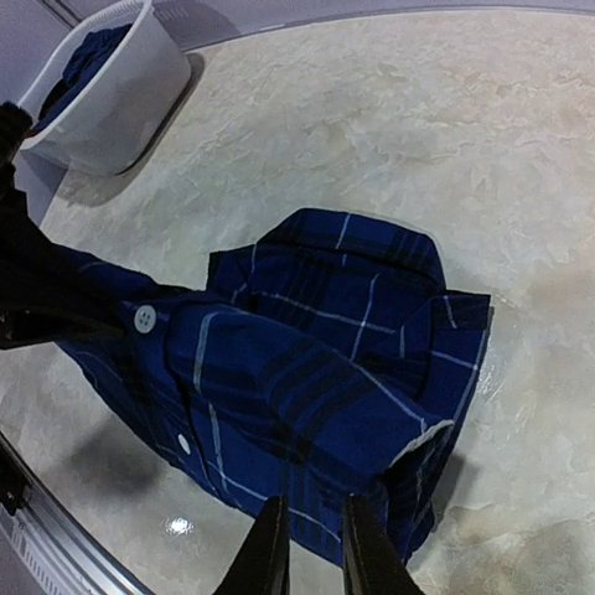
Q1. If this image were displayed mirrored, would the small white button located at (146, 312) show up on the left or right half?
A1. Right

Q2. If the small white button located at (146, 312) were moved across to the opposite side of the gripper, which way would it go in the image, left or right?
A2. Right

